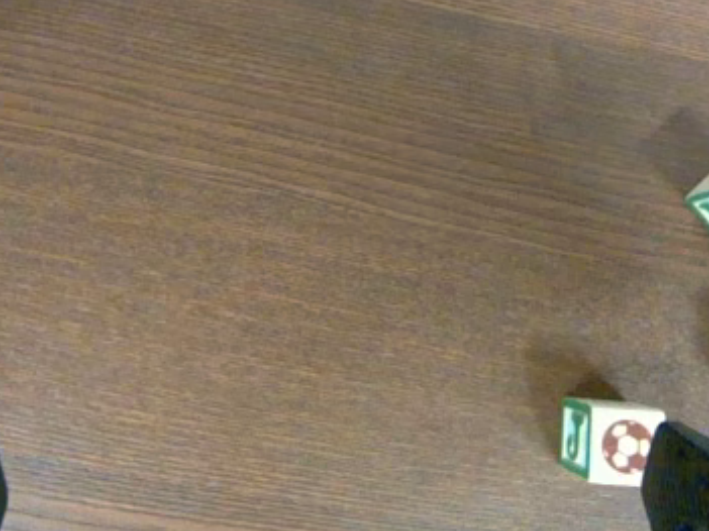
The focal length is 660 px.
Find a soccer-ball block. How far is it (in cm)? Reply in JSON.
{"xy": [606, 429], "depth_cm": 25.9}
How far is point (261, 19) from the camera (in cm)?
30.8
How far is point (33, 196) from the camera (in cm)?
29.1
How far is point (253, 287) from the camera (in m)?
0.290
